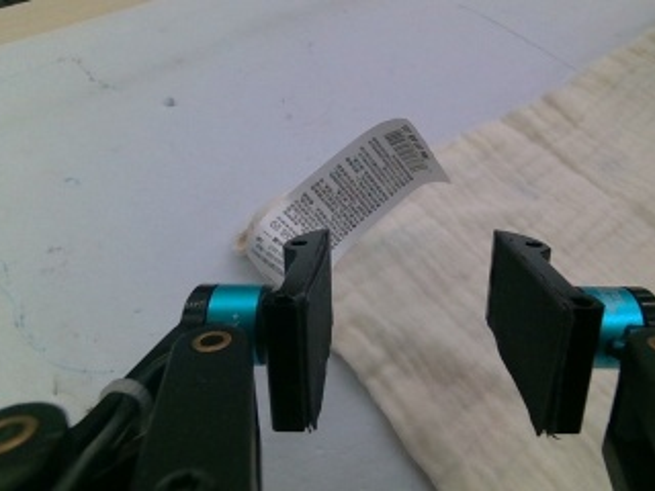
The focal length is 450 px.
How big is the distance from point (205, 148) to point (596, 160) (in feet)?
0.60

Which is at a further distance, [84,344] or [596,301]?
[84,344]

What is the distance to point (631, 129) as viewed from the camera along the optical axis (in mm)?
212

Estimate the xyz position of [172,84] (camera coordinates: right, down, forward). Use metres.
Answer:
(-0.077, -0.081, 0.232)

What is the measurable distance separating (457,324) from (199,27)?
0.22 meters

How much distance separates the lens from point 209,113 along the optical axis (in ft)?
0.72

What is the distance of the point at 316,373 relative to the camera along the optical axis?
0.274ft

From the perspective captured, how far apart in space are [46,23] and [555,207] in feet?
0.95

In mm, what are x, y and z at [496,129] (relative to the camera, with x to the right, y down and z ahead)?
(83, -57, 212)

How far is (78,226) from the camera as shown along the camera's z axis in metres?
0.18

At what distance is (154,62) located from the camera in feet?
0.80

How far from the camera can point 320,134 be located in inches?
8.30

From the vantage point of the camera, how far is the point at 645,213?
182mm

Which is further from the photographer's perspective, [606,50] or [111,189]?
[606,50]

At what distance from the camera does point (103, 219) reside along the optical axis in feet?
0.60

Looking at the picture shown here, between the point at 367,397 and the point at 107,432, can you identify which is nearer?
the point at 107,432

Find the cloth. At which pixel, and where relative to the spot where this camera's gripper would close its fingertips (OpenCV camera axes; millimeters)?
(551,205), offset (77, -25, 73)

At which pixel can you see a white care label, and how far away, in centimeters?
(353,189), 15.8 centimeters

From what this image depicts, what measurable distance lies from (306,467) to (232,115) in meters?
0.16
